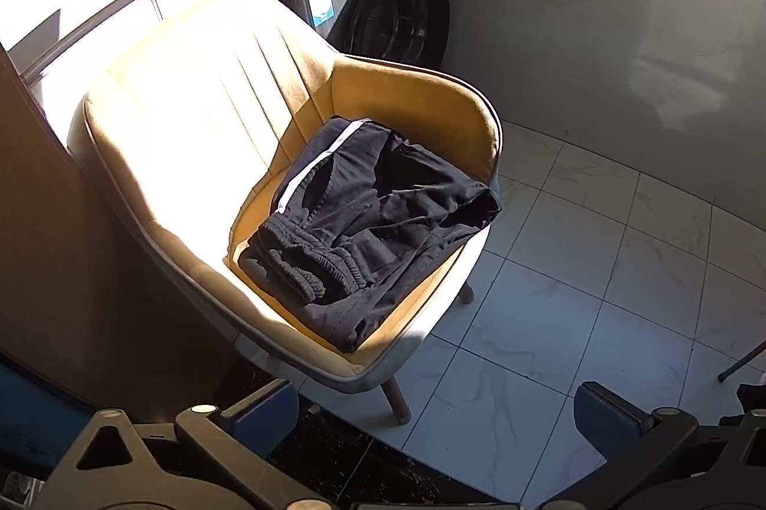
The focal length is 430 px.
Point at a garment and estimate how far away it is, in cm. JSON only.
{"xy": [369, 211], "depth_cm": 71.2}
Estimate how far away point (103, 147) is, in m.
0.495
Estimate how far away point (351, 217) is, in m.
0.712
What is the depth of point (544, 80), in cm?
136.4
